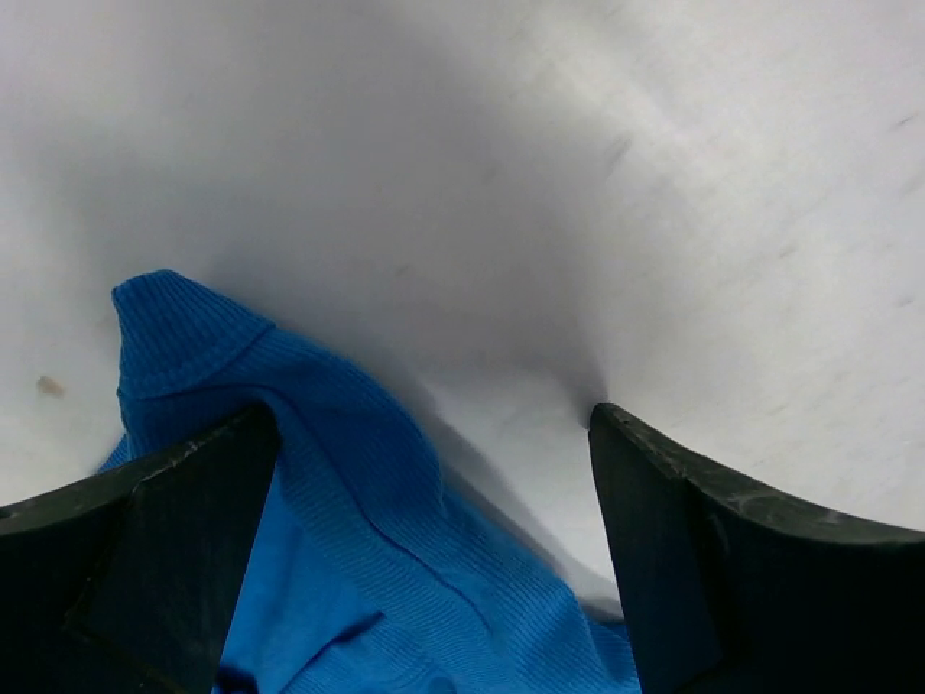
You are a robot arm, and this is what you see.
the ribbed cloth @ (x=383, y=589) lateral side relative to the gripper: left
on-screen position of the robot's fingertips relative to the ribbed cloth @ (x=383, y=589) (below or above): above
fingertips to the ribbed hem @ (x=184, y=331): 2.5 inches
